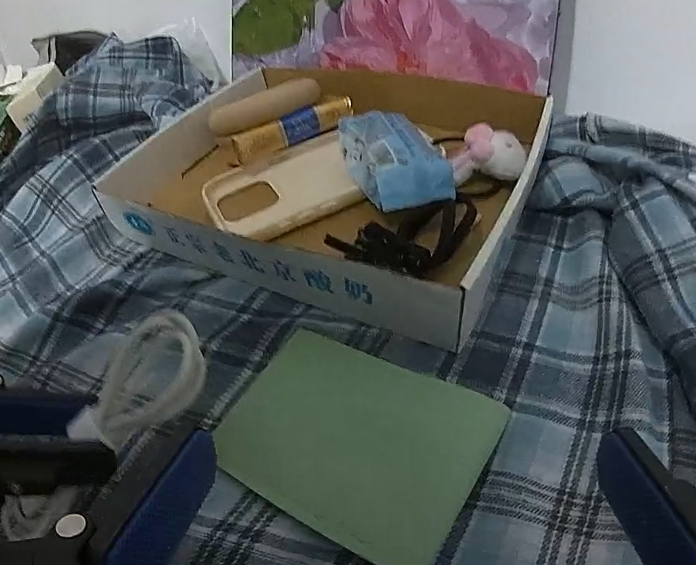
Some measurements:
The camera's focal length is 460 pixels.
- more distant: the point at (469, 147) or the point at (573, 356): point at (469, 147)
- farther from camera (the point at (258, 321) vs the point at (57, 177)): point at (57, 177)
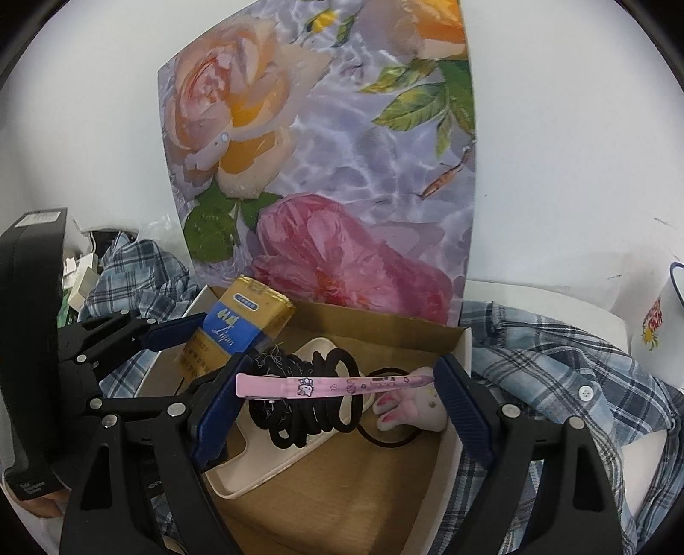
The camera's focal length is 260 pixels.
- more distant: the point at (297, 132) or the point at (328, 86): point at (297, 132)
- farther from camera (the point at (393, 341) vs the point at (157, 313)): point at (157, 313)
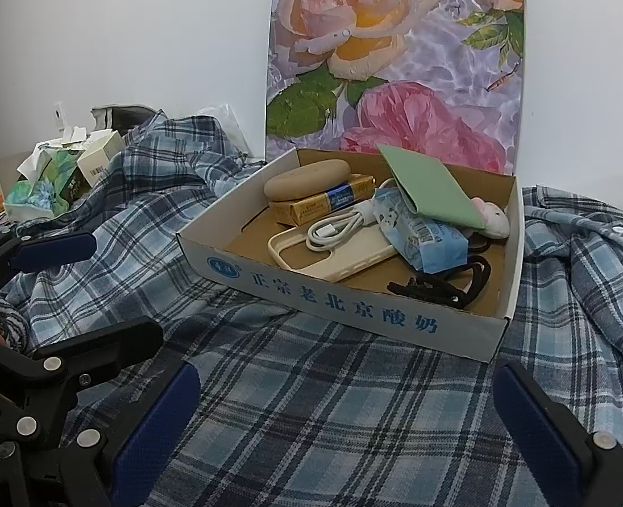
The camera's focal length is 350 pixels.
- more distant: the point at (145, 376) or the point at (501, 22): point at (501, 22)
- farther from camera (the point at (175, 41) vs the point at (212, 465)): point at (175, 41)
